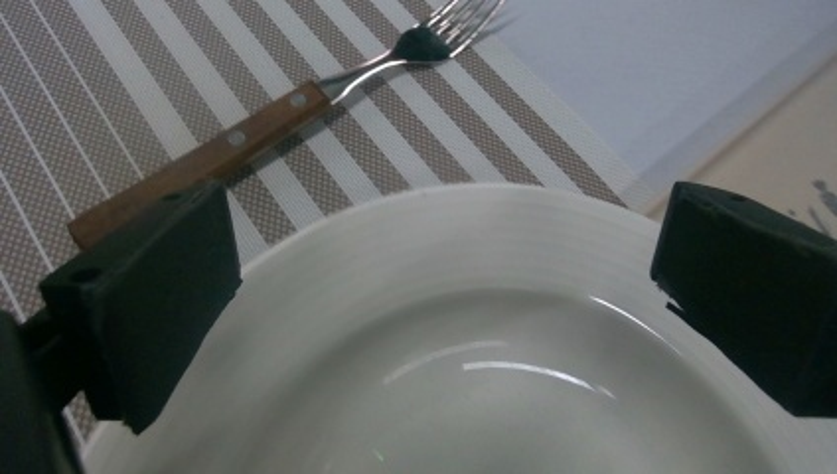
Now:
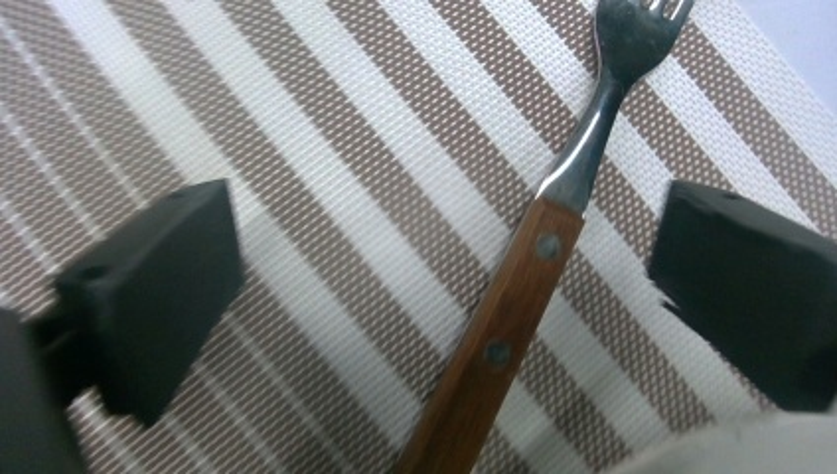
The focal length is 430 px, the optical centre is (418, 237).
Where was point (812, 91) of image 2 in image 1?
[543, 84]
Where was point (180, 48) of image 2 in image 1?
[149, 39]
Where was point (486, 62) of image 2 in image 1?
[338, 57]
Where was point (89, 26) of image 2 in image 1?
[96, 25]
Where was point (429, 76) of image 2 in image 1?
[301, 62]
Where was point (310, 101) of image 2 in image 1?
[225, 70]
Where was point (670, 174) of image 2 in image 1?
[452, 121]
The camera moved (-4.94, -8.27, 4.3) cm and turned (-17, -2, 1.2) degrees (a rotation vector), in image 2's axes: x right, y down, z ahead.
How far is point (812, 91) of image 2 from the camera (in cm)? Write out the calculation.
Same point in image 1: (543, 84)
Lens distortion: small
Corrected for the turn = (543, 84) rotated by (17, 2, -1.2) degrees = (578, -89)
Disparity in x = 578 - 812 = -234 px
Pixels from centre = 578 - 418 = 160 px
Depth = (focal length · move right - pixels from centre · move ahead) / disparity = (430 · (-4.94) - 160 · 4.3) / (-234) = (-2124.2 - 688) / (-234) = -2812.2 / (-234) = 12.0 cm
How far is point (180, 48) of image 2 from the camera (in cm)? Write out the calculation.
Same point in image 1: (149, 39)
Lens distortion: small
Corrected for the turn = (149, 39) rotated by (17, 2, -1.2) degrees = (110, -131)
Disparity in y = -131 - 48 = -179 px
Pixels from centre = -131 - 237 = -368 px
Depth = (focal length · move down - pixels from centre · move ahead) / disparity = (430 · (-8.27) - (-368) · 4.3) / (-179) = (-3556.1 - (-1582.4)) / (-179) = -1973.7 / (-179) = 11.0 cm
